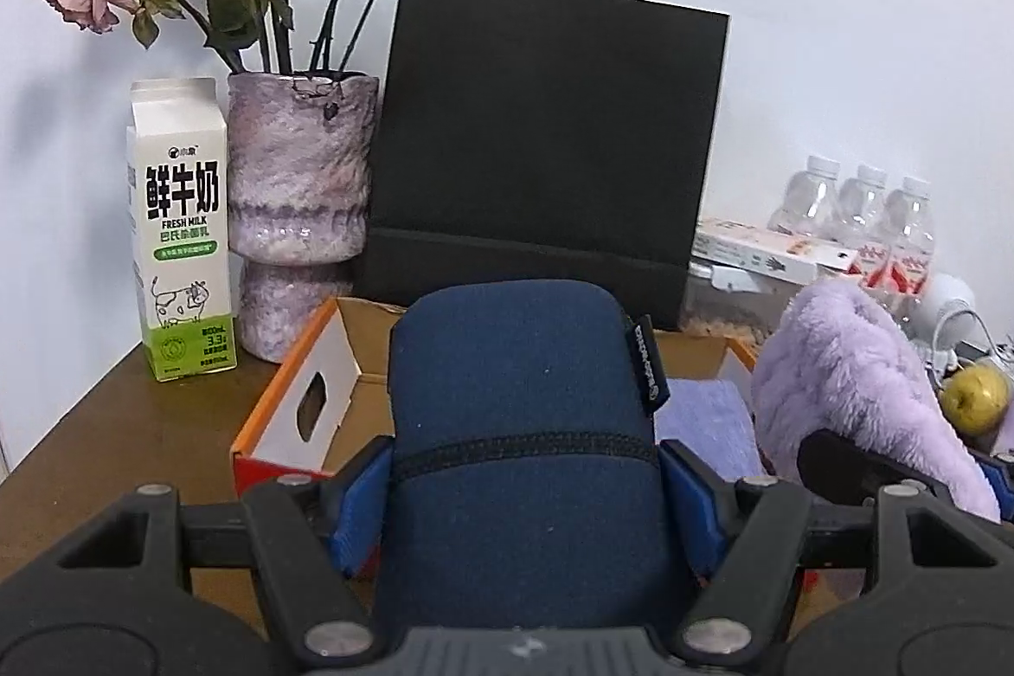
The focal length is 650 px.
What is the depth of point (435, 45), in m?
0.450
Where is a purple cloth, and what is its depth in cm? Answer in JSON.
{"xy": [837, 369], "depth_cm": 16.6}
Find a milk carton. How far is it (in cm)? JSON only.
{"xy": [179, 126], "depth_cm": 41.2}
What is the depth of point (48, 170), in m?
0.553
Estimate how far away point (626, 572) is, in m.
0.113
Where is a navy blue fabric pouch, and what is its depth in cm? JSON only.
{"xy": [525, 513], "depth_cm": 11.9}
